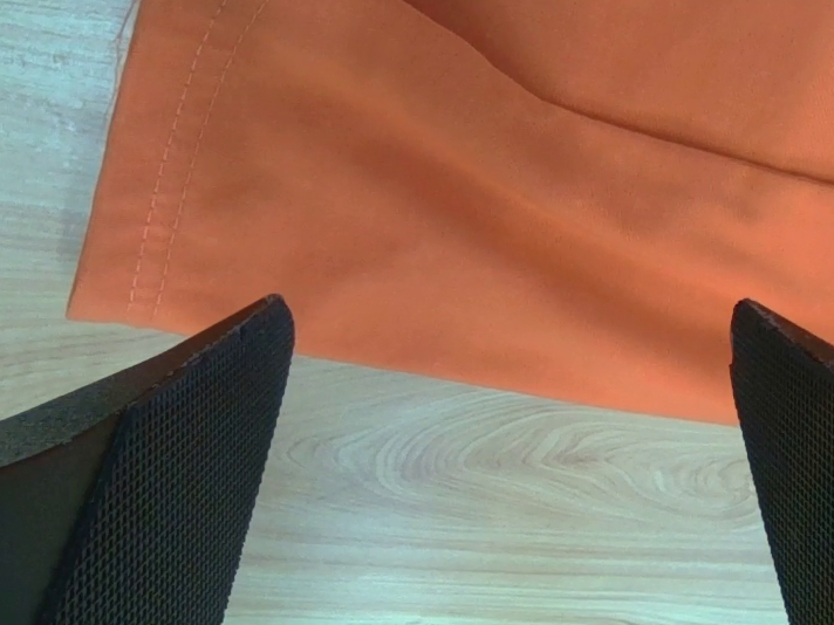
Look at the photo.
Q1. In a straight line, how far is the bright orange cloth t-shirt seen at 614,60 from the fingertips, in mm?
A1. around 82 mm

